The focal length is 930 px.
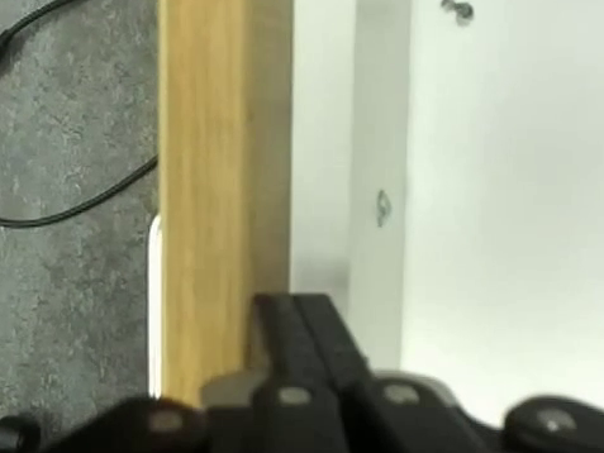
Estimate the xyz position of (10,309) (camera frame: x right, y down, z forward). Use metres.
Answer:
(-0.380, 0.109, 1.174)

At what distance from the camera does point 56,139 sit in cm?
112.6

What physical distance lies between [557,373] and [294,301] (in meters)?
0.152

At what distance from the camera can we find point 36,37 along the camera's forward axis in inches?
43.90

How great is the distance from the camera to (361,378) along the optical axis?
138 mm

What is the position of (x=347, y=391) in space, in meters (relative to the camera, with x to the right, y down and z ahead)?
(0.006, 0.024, 0.136)

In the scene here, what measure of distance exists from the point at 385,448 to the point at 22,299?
3.649ft

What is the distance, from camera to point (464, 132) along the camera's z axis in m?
0.289

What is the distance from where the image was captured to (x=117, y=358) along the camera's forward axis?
114.5 centimetres

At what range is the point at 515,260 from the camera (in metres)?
0.292

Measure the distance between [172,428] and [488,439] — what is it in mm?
42

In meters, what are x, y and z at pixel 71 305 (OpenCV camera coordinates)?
(-0.291, 0.101, 1.150)

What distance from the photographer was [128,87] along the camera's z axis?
1094mm

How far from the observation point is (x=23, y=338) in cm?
117.5

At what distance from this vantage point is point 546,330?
29.3 centimetres

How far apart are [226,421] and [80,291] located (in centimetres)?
104.9
